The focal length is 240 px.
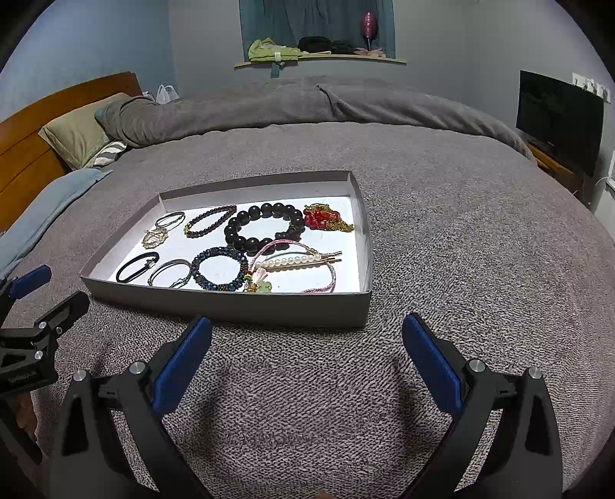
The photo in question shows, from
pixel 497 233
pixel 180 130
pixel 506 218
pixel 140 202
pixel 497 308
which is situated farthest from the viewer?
pixel 180 130

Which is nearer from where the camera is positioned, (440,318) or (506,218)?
(440,318)

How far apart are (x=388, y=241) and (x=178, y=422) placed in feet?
0.74

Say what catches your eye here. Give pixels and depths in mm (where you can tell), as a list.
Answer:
- silver bangle (170, 273)
- wooden headboard (56, 112)
- blue beaded bracelet (220, 268)
- shallow grey tray (231, 308): 146 mm
- black hair tie (137, 266)
- large black bead bracelet (264, 227)

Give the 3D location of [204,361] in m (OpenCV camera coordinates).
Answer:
(-0.068, 0.074, 0.134)

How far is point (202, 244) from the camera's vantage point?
0.25m

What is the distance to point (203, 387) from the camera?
12.1 centimetres

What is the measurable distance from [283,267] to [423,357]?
139 millimetres

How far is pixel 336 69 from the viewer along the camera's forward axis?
1.72 meters

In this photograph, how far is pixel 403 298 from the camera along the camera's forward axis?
160mm

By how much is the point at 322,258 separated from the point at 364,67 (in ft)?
7.61

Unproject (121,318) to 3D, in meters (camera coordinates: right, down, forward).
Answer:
(-0.172, 0.063, 0.163)

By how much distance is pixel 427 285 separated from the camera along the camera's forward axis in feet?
0.55

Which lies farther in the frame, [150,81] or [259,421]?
[150,81]

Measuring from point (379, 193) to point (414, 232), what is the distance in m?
0.09

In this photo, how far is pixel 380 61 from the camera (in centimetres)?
162.8

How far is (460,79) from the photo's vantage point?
1559mm

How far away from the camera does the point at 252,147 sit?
0.52m
